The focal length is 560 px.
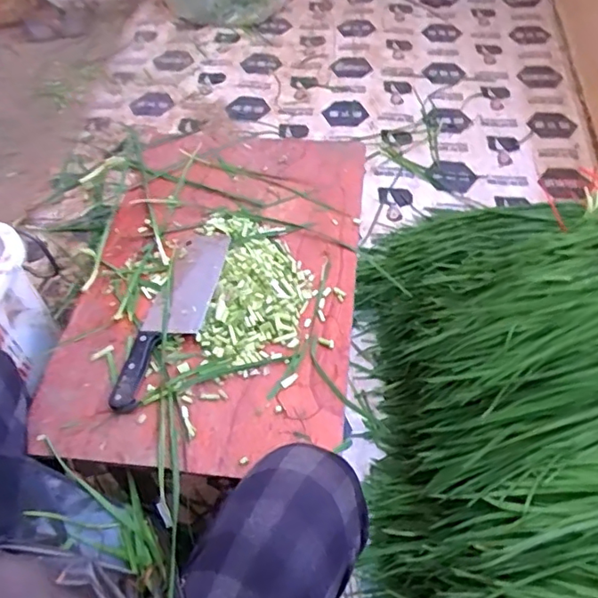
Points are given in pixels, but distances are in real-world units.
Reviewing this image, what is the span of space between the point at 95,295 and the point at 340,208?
1.298ft

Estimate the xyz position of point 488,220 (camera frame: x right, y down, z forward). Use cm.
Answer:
(40.4, -16.8, 119.9)

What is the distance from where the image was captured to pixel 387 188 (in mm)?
1440

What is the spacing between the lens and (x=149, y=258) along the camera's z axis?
84.3 cm

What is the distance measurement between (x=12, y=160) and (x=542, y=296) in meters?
1.514

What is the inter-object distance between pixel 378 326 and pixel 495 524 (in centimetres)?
51.6

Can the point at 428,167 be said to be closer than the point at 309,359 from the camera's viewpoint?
No

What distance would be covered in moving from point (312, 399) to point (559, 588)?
0.347m

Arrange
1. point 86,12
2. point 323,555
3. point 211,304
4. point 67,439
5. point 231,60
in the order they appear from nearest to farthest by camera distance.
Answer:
1. point 323,555
2. point 67,439
3. point 211,304
4. point 231,60
5. point 86,12

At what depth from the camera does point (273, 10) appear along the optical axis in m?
1.915

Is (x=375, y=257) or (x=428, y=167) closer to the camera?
(x=375, y=257)

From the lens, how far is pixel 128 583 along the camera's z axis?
1.840ft

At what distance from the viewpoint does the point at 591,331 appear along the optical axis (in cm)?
74.5

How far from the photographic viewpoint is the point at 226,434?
2.198 feet

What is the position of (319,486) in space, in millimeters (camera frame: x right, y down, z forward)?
(19, 168, 502)

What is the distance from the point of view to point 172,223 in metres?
0.889

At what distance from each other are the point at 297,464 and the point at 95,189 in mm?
1206

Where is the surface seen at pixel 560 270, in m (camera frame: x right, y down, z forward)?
(0.385, -0.041, 0.827)

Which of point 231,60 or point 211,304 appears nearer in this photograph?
point 211,304

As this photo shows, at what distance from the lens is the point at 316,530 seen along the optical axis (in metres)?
0.486

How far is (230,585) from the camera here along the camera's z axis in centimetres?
46.6

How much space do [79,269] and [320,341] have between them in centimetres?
82.7

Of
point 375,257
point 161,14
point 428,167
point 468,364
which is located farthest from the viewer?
point 161,14
